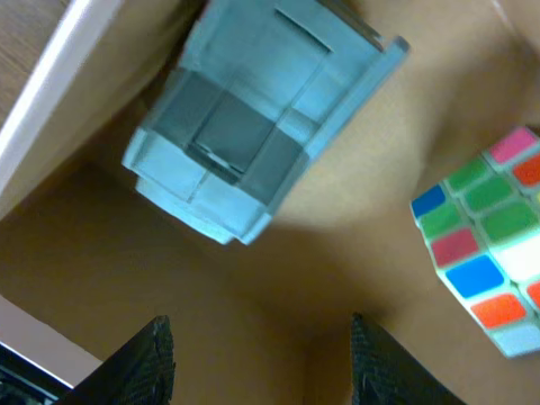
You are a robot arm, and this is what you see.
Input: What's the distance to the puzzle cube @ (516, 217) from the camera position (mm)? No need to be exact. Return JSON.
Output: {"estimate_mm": 125}
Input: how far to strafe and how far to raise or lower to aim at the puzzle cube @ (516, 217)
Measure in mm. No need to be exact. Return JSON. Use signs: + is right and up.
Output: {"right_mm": 91, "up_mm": 14}
